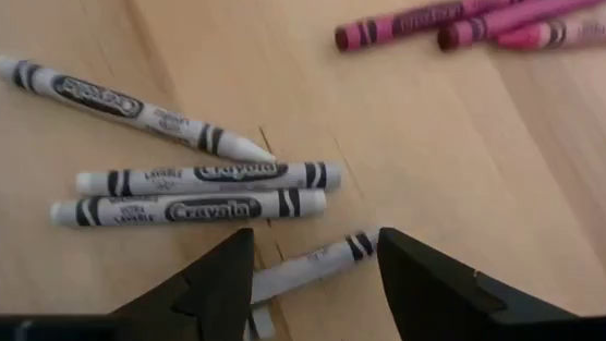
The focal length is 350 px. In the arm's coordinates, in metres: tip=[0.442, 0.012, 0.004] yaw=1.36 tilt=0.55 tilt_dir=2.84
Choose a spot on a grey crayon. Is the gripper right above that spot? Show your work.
Grey crayon: at (311, 267)
Spot straight below the gripper: (320, 240)
Error right in the image ~ -0.003 m
Error up in the image ~ -0.009 m
Image right, in the arm's axes = (cos(yaw), sin(yaw)) = (cos(1.36), sin(1.36)) = (0.209, 0.978)
Image up, in the arm's axes = (-sin(yaw), cos(yaw)) = (-0.978, 0.209)
Move = error right * image right + error up * image up = -0.003 * (0.209, 0.978) + (-0.009) * (-0.978, 0.209) = (0.008, -0.005) m
New position = tip + move = (0.442, 0.012) + (0.008, -0.005) = (0.450, 0.007) m
Length of the move = sqrt(0.008**2 + (-0.005)**2) = 0.009 m
Lined up (within 0.02 m)? 0.009 < 0.02, so yes
